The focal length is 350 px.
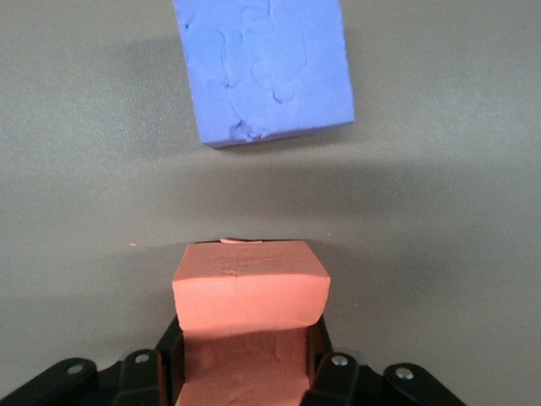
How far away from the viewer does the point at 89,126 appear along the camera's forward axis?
185 millimetres

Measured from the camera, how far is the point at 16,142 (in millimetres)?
182

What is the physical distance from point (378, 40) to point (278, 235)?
0.121 meters

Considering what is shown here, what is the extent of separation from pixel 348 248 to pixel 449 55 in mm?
123

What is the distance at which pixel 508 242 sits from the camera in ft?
0.703

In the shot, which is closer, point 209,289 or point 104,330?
point 209,289

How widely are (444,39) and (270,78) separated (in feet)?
0.404

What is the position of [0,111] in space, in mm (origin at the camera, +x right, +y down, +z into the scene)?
(-138, -47, 180)

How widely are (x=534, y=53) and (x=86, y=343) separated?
0.306 metres

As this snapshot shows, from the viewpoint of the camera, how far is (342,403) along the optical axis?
87 millimetres

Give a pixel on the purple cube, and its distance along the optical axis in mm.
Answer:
[265,62], 133 mm

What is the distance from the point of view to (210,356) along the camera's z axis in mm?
139

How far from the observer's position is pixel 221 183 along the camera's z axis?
7.65 inches

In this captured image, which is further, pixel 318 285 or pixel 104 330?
pixel 104 330

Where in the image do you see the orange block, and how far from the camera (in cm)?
(249, 328), 13.9 cm

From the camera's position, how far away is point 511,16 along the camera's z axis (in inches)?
7.77

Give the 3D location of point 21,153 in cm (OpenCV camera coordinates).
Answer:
(-13.0, -2.6, 18.3)

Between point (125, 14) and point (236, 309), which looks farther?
point (125, 14)

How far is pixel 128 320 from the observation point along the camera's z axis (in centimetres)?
19.9
